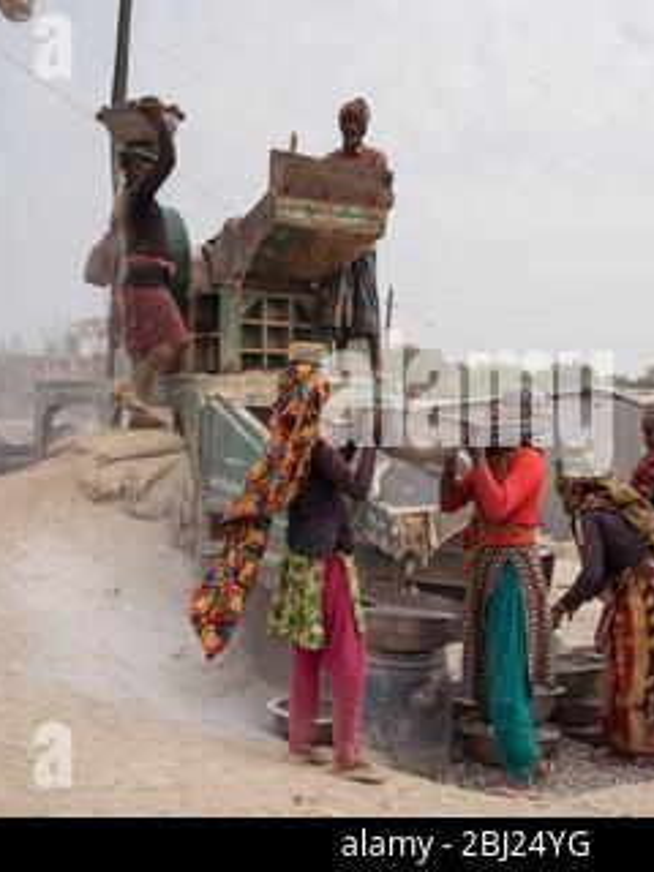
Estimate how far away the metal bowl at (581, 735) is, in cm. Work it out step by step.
Edge pixels: (561, 734), (601, 731)
True span ≈ 21.9 cm
Span in pixels = √((601 − 561)² + (734 − 731)²) = 40 px
Focal length ≈ 960 px
Distance = focal length × true span / span in pixels = 960 × 21.9 / 40 = 525.6 cm
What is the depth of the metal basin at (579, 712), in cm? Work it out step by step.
Edge pixels: (552, 713), (600, 713)
True span ≈ 27.0 cm
Span in pixels = 600 − 552 = 48 px
Distance = focal length × true span / span in pixels = 960 × 27.0 / 48 = 540.0 cm
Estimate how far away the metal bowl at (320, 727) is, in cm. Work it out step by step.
Edge pixels: (268, 720), (332, 720)
True span ≈ 31.9 cm
Span in pixels = 332 − 268 = 64 px
Distance = focal length × true span / span in pixels = 960 × 31.9 / 64 = 478.5 cm
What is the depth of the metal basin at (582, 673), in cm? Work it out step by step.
Edge pixels: (554, 670), (603, 670)
True span ≈ 28.2 cm
Span in pixels = 603 − 554 = 49 px
Distance = focal length × true span / span in pixels = 960 × 28.2 / 49 = 552.5 cm
